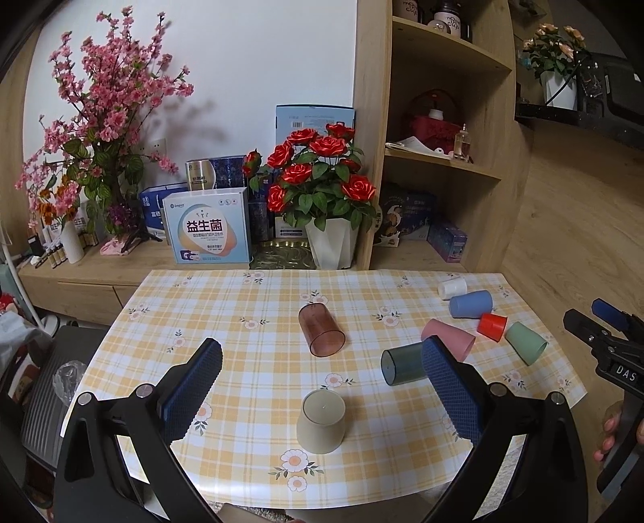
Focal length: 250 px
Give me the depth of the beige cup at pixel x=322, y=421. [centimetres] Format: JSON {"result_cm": 24.7}
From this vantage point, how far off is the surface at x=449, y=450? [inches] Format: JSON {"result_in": 10.8}
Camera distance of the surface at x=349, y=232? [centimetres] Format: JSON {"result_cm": 67.5}
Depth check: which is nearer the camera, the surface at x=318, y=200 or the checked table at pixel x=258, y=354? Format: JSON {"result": "checked table at pixel x=258, y=354"}
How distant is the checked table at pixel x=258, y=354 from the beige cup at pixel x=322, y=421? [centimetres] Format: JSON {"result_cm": 23.5}
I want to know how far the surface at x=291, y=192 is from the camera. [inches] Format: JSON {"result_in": 22.2}
